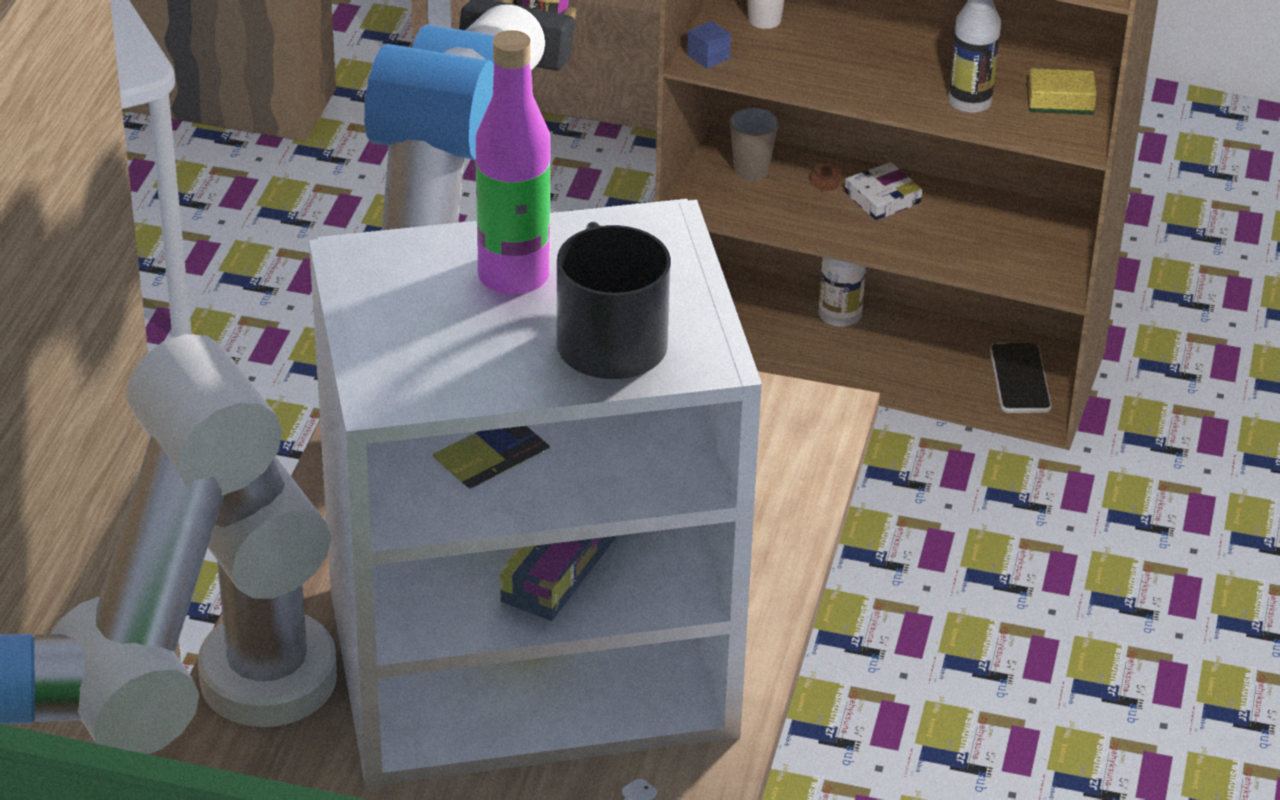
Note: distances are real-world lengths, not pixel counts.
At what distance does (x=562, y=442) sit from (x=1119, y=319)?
7.182 feet

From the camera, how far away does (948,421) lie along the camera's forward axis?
4.47 meters

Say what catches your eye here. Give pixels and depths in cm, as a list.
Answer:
- card [489,453]: 261.1 cm
- mug [612,301]: 243.3 cm

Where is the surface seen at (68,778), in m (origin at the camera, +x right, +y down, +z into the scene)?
(-0.376, 0.249, 2.044)

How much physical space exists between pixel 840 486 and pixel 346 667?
1.758ft

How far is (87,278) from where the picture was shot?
10.267 ft

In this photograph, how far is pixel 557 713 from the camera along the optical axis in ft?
9.01

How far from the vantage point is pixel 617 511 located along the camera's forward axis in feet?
8.40

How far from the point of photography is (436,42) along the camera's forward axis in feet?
9.75

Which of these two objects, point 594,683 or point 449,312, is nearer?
point 449,312

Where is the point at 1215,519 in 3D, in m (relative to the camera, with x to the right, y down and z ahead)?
(0.802, 0.167, 4.327)

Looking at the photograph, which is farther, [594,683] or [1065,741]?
[1065,741]

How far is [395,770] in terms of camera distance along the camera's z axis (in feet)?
8.83

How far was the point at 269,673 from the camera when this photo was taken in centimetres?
273.6

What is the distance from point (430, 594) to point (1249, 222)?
2500 millimetres

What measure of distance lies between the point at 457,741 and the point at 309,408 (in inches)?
70.90

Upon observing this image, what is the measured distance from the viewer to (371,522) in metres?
2.54

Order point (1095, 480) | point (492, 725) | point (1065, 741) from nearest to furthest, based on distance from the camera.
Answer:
point (492, 725) < point (1065, 741) < point (1095, 480)
